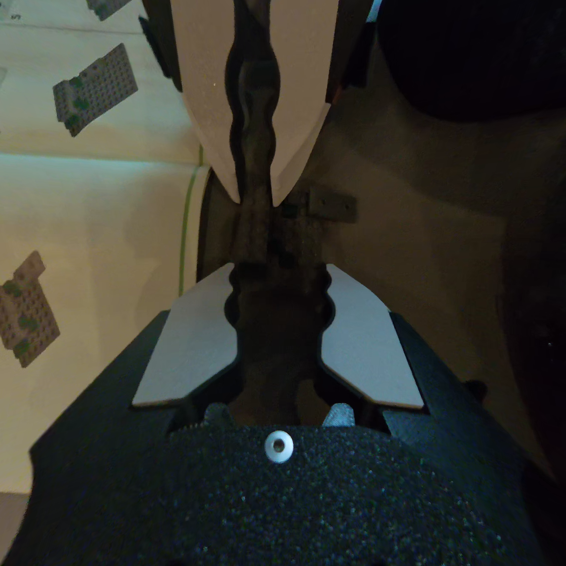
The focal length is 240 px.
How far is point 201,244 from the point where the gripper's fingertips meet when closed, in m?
0.05

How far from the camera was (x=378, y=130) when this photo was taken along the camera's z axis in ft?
0.54

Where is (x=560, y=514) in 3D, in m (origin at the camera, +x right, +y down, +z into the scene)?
(0.133, 0.111, 0.114)

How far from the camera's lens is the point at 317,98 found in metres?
0.11

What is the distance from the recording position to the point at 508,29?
153 mm

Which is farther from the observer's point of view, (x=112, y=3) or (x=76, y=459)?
(x=112, y=3)

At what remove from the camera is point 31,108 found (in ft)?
0.51

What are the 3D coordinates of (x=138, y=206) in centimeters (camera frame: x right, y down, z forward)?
(-8.1, -4.3, 13.4)

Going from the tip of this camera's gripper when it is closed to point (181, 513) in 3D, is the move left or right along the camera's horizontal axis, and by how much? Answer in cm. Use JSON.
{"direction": "left", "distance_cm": 1.6}

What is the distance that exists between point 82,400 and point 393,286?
15.0cm

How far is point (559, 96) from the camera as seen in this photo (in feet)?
0.52

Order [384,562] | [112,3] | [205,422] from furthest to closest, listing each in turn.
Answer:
[112,3] > [205,422] > [384,562]

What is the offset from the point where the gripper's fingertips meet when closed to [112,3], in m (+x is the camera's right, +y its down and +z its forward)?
(-0.123, -0.194, 0.028)

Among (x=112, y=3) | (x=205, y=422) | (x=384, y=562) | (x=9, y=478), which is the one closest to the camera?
(x=384, y=562)

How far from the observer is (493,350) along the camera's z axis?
14.1 centimetres

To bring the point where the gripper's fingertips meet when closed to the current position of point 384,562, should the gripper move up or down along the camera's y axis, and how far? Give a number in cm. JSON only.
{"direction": "down", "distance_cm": 5.2}

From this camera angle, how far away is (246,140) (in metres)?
0.16

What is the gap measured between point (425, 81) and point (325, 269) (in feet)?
0.48

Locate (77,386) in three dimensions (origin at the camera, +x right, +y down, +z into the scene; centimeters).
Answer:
(-11.4, 5.7, 13.2)

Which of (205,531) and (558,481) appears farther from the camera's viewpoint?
(558,481)

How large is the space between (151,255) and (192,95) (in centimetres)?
8.1

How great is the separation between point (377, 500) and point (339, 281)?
0.08 meters

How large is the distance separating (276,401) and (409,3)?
271 mm

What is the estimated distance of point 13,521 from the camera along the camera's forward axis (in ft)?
0.41

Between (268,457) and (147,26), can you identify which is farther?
(147,26)

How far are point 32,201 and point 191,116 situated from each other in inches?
3.99

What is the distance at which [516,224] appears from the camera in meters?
0.15
